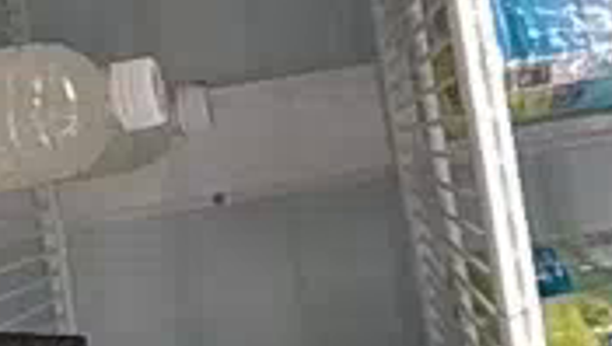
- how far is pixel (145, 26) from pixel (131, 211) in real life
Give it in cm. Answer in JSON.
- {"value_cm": 15}
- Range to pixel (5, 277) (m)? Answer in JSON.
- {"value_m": 0.54}
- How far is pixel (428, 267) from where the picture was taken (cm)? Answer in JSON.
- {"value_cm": 59}
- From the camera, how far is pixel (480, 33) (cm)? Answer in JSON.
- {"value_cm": 26}
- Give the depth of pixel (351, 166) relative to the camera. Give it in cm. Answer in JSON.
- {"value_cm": 61}
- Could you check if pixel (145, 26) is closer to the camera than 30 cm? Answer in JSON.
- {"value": false}
